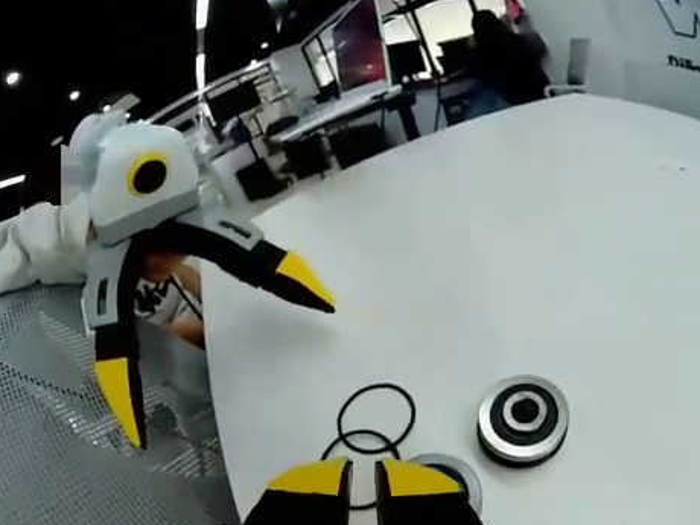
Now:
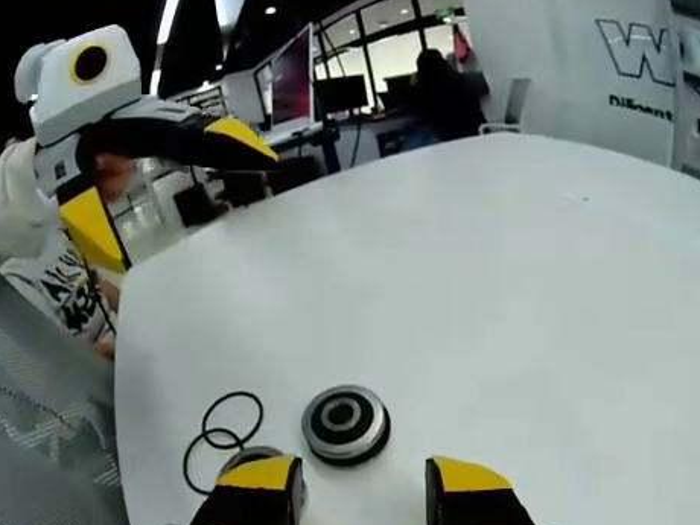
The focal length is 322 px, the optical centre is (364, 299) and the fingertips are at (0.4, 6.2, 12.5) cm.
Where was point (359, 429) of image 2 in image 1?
[545, 429]
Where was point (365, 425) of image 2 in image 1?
[551, 424]
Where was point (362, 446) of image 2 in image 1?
[550, 448]
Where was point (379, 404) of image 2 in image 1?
[561, 399]
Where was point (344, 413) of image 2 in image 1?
[529, 410]
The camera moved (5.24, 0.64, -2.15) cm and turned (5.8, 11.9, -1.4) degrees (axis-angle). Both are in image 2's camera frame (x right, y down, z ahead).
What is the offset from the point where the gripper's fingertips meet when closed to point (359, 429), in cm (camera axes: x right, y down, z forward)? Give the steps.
Same point in image 1: (545, 429)
Lens distortion: too large to triangulate
Depth ≈ 14.0 cm
Right of the camera ≈ -0.2 cm
Down from the camera ≈ 6.0 cm
From the fingertips = (right, down, depth) - fingertips = (-0.2, 6.0, 14.0) - (0.4, 6.2, 12.5) = (-0.6, -0.2, 1.5) cm
Between the fingers? maybe
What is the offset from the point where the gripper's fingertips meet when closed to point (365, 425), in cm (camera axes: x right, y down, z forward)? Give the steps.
Same point in image 1: (551, 424)
Lens distortion: too large to triangulate
Depth ≈ 14.1 cm
Right of the camera ≈ 0.1 cm
Down from the camera ≈ 5.8 cm
From the fingertips = (right, down, depth) - fingertips = (0.1, 5.8, 14.1) - (0.4, 6.2, 12.5) = (-0.3, -0.4, 1.6) cm
Between the fingers? no
